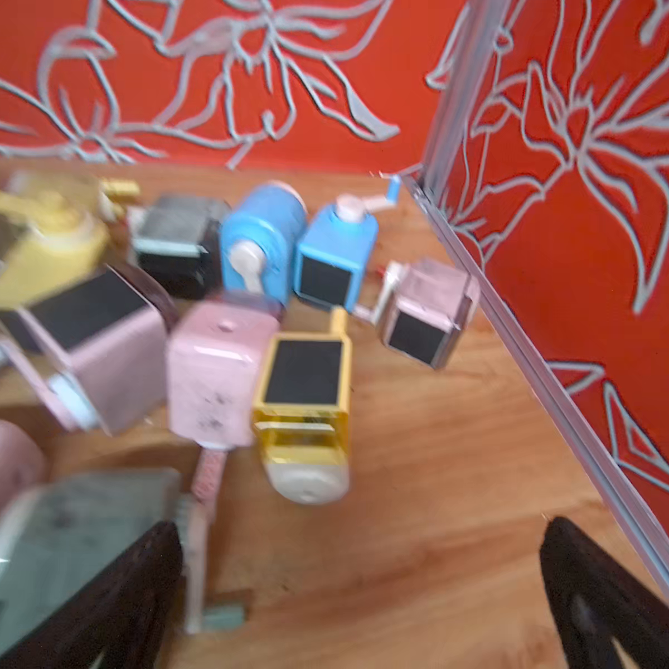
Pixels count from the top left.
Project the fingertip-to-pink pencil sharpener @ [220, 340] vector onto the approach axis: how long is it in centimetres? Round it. 12
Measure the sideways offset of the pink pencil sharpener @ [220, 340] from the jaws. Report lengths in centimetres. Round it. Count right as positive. -8
